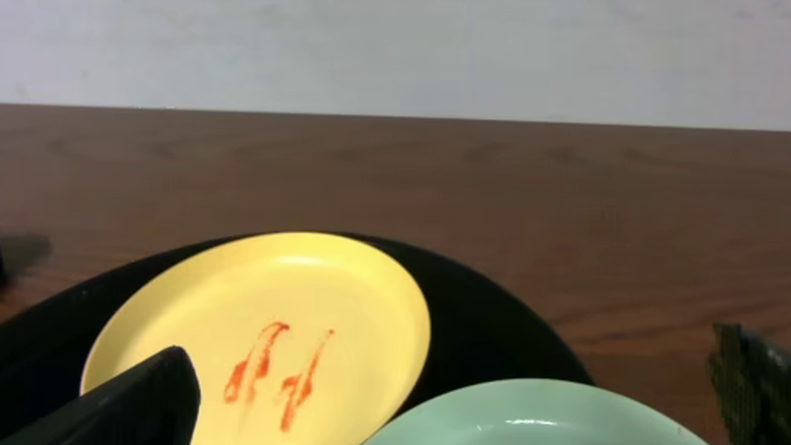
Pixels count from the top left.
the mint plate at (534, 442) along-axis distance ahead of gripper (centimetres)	10.5
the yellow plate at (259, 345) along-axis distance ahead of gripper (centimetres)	16.9
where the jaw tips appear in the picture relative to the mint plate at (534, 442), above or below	above
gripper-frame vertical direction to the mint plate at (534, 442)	down
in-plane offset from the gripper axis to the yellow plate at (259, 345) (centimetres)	10.7 left, 14.0 down
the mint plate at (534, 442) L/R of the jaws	right
